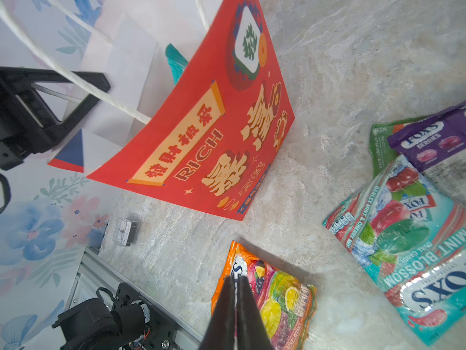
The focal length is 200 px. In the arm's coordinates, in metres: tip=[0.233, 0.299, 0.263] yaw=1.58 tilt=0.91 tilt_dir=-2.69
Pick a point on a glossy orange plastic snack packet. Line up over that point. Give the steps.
Glossy orange plastic snack packet: at (284, 299)
Spot straight below the gripper: (313, 258)
Offset right in the image ≈ -0.039 m
Offset up in the image ≈ -0.049 m
Image right, in the arm's axes = (cos(yaw), sin(yaw)) = (cos(1.58), sin(1.58)) = (-0.009, 1.000)
Image up, in the arm's axes = (-sin(yaw), cos(yaw)) = (-1.000, -0.009)
Move = offset right * image right + offset up * image up = -0.039 * (-0.009, 1.000) + (-0.049) * (-1.000, -0.009) = (0.049, -0.039) m
Target = tip + move = (0.233, 0.299) + (0.049, -0.039) = (0.282, 0.260) m
Distance to move = sqrt(0.049^2 + (-0.039)^2) = 0.063 m
Lined up already (within 0.02 m)? 0.063 >= 0.02, so no
